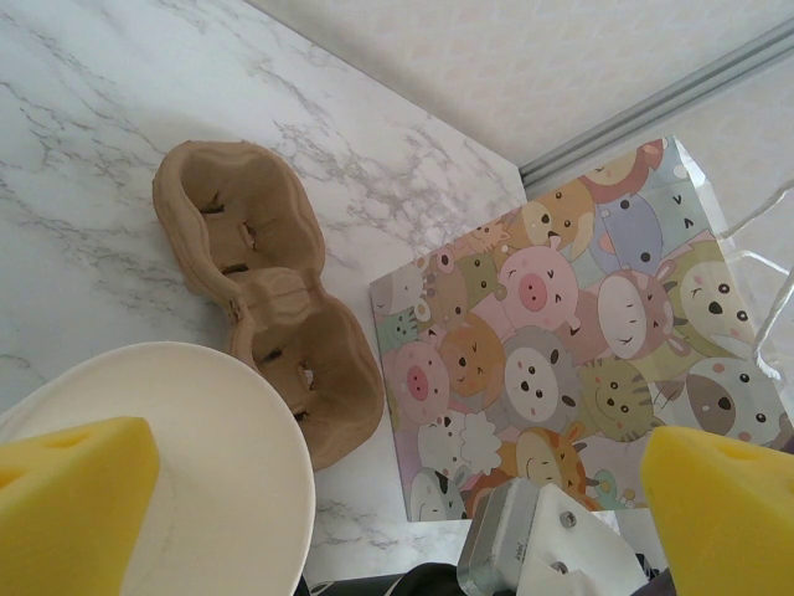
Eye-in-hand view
Which image half, left or right, should the arm drop a lid in so it shares a side with the brown cardboard cup carrier? left
If the brown cardboard cup carrier were dragged vertically to the bottom of the photo, would the bottom-left quarter contain it? yes
